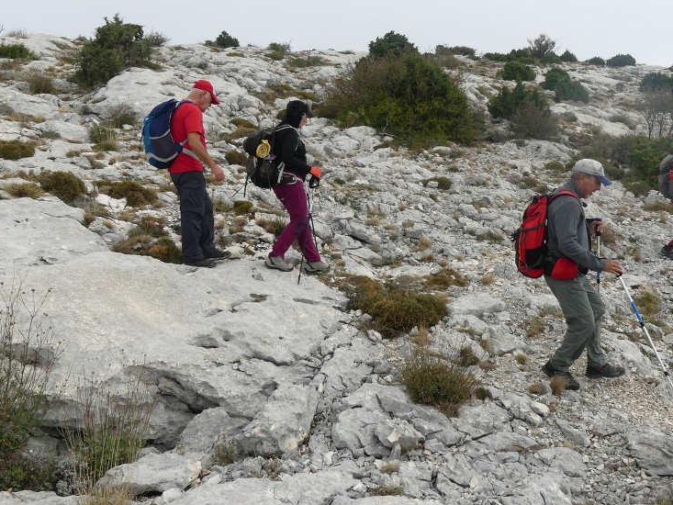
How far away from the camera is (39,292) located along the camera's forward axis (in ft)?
18.1

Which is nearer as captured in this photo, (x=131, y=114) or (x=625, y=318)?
(x=625, y=318)

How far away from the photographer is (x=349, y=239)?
31.9 feet

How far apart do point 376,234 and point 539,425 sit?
18.6 feet

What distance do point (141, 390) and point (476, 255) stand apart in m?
6.66

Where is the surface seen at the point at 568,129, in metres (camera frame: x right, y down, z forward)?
(8.69, -4.58, 18.30)

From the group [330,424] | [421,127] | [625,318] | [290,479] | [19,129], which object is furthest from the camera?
[421,127]

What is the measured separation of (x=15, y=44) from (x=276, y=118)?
513 inches

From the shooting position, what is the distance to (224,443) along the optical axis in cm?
439

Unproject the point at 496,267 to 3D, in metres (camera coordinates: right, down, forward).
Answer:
(2.88, 0.27, 9.07)

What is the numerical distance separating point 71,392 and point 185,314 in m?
1.63

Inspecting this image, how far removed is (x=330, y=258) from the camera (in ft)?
28.6

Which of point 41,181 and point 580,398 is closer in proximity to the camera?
point 580,398

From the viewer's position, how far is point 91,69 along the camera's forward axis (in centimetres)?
1759

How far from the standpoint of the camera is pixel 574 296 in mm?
5197

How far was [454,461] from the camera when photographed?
4347 millimetres

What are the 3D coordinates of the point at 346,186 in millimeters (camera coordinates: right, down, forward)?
(264, -1587, 12280)

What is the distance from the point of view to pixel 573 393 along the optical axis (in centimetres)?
545

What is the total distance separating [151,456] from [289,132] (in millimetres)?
4177

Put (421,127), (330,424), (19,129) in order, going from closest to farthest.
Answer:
(330,424)
(19,129)
(421,127)

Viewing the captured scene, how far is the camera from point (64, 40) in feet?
93.2

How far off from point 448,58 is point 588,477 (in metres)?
26.3

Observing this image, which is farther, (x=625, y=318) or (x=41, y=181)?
(x=41, y=181)
